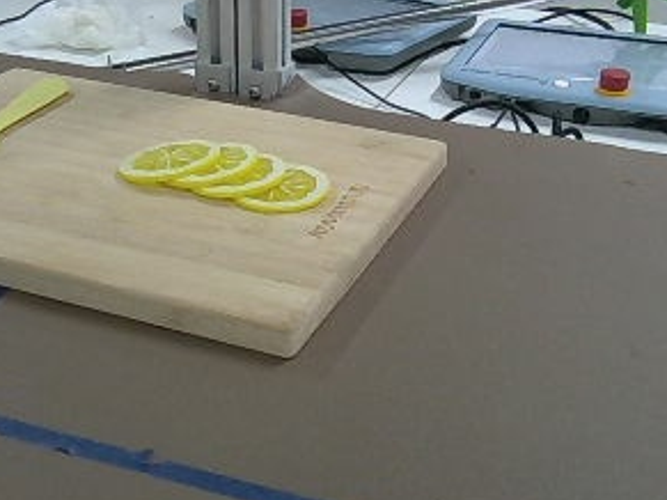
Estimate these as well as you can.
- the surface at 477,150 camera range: 70.1 cm
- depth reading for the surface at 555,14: 125.4 cm
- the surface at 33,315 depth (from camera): 51.3 cm
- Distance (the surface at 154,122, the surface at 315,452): 32.0 cm
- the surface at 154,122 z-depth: 68.1 cm
